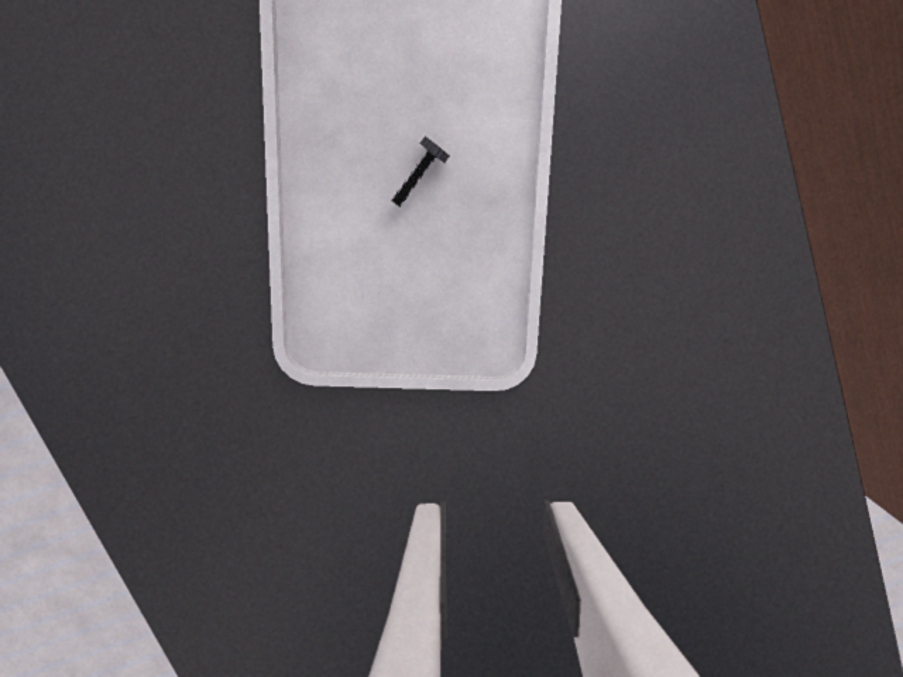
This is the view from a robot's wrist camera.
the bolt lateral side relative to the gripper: Left.
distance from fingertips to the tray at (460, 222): 28.9 cm.
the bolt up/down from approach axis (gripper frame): Up by 7.0 cm.
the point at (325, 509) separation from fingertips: 34.7 cm.
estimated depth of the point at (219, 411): 43.2 cm.
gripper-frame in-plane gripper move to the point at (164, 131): Left by 18.2 cm / up by 9.2 cm.
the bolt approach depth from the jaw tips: 27.5 cm.
